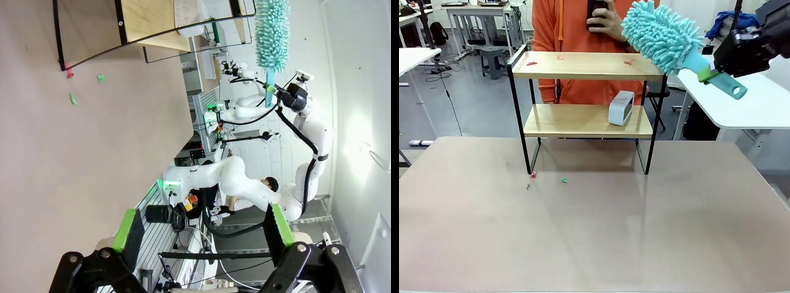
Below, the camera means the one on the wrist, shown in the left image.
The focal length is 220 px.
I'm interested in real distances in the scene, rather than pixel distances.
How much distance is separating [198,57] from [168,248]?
1547 mm

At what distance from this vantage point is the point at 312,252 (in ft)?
0.294

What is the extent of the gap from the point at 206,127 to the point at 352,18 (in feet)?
7.158

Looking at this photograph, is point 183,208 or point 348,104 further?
point 348,104

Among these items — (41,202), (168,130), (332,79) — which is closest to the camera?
(41,202)

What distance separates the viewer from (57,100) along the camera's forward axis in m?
0.345

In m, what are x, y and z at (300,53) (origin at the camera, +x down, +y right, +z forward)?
(-1.434, 1.555, 2.817)

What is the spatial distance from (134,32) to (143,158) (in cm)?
39.5

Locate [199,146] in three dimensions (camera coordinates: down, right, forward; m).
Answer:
(-0.032, 0.034, 2.198)

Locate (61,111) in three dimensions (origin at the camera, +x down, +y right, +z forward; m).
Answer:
(-0.072, -0.251, 0.358)

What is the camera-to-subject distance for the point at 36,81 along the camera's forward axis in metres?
0.297

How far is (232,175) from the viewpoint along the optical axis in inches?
37.57

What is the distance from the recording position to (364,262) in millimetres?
1942

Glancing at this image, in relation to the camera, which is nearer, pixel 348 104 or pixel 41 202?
pixel 41 202

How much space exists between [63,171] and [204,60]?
1.901 m

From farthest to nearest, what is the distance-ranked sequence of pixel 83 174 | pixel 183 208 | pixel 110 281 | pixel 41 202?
pixel 183 208 > pixel 83 174 > pixel 41 202 > pixel 110 281

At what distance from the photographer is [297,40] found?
275.6 centimetres

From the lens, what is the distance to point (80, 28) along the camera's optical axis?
0.394m

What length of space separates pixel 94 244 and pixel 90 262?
0.379m

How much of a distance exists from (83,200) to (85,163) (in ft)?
0.254

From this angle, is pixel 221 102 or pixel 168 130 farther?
pixel 221 102

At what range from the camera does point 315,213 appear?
328.1 centimetres

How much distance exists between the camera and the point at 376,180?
1863 millimetres
